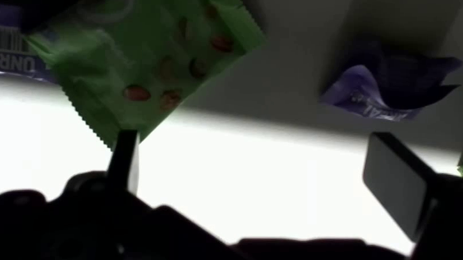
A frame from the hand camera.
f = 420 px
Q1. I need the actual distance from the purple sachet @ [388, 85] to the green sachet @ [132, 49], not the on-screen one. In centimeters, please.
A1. About 13.7 centimeters.

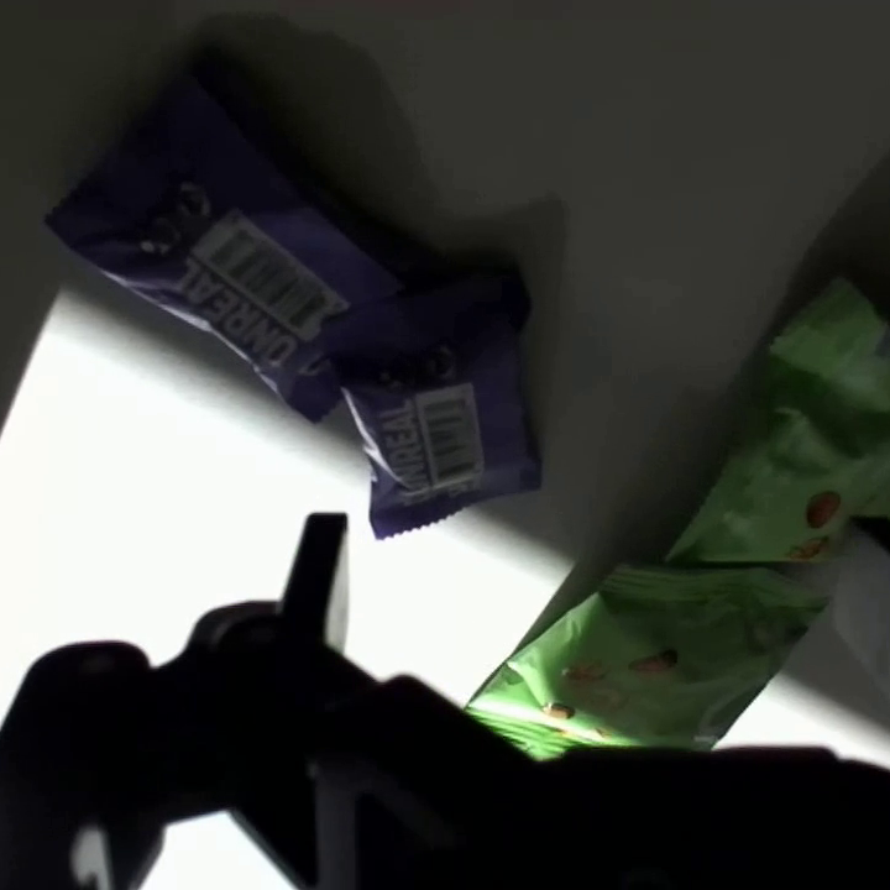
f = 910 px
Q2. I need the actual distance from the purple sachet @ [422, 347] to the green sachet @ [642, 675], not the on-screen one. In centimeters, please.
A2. About 13.0 centimeters.

